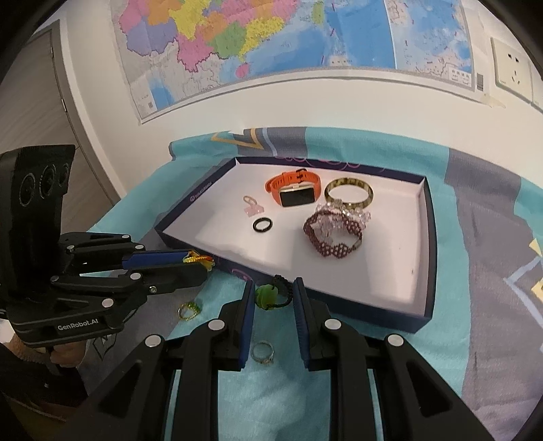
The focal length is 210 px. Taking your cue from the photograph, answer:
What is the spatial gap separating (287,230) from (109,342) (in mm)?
249

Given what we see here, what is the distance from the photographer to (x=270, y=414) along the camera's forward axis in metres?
0.10

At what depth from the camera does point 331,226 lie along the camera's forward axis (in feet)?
0.66

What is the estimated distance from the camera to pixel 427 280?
0.432 ft

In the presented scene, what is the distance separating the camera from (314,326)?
79mm

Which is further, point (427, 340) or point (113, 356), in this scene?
point (113, 356)

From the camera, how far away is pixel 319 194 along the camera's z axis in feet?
0.83

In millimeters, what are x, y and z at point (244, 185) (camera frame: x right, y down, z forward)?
(-43, -76, 313)

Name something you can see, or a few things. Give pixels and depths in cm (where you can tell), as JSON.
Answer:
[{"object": "black cord", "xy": [266, 295]}, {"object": "pink charm", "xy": [252, 204], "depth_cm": 27.3}, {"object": "gold-green ring", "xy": [189, 309]}, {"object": "tray", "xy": [429, 237], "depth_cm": 15.4}, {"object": "gold bangle", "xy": [350, 193]}, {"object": "silver ring", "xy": [263, 353]}]

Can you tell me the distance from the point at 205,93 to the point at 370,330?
0.53 metres

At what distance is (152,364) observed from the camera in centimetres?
5.2

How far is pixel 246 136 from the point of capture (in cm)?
40.4

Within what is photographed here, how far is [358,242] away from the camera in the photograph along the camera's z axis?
0.623 feet

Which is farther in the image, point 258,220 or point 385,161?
point 385,161

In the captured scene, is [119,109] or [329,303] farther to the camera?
[119,109]

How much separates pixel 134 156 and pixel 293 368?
1029mm

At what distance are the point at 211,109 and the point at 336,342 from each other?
1.679ft

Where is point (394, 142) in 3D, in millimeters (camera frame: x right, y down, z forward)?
(194, -148, 267)
